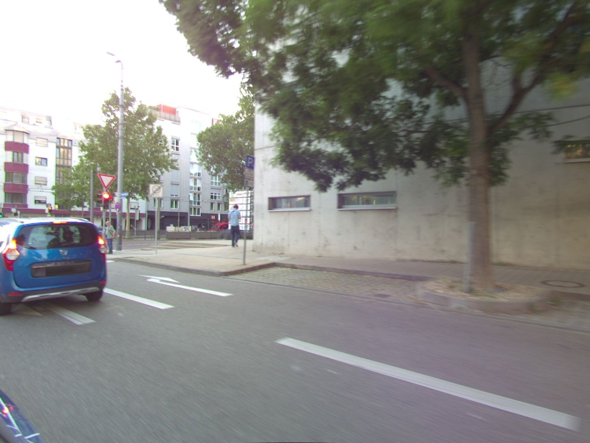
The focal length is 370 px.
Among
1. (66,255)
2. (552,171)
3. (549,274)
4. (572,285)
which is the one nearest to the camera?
(66,255)

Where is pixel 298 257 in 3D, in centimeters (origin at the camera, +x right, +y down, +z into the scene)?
(14, 128, 1347)

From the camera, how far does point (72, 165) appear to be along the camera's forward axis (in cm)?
5650

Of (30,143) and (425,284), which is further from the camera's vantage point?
(30,143)

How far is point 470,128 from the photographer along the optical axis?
7647 mm

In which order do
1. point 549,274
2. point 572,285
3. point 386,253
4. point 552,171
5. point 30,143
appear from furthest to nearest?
1. point 30,143
2. point 386,253
3. point 552,171
4. point 549,274
5. point 572,285

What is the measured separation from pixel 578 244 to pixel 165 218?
67.0 metres

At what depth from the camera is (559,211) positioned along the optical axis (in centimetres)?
962

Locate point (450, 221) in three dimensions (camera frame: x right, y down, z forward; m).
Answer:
(4.56, 0.00, 10.82)

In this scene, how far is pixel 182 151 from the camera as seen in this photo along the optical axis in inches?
2783

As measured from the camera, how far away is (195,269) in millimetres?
11722

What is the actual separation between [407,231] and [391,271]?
2.26m

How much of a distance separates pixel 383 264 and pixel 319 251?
2758 mm

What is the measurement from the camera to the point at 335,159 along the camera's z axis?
995 cm

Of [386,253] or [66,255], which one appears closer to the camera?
[66,255]

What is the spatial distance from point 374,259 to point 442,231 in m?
2.25

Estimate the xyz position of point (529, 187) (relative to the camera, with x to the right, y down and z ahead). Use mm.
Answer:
(6291, -891, 9896)

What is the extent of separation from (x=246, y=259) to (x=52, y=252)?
25.4ft

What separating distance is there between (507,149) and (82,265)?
8.27 meters

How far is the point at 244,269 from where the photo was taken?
1122cm

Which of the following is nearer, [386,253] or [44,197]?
[386,253]

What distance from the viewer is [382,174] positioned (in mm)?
10228

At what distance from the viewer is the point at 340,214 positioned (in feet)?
41.7
